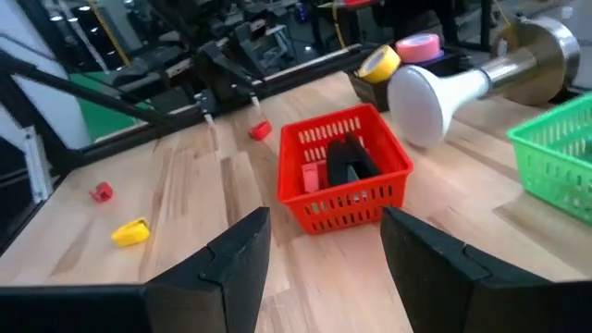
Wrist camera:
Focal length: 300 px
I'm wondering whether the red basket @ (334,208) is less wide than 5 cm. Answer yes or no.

no

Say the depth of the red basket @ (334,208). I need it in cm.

approx. 26.3 cm

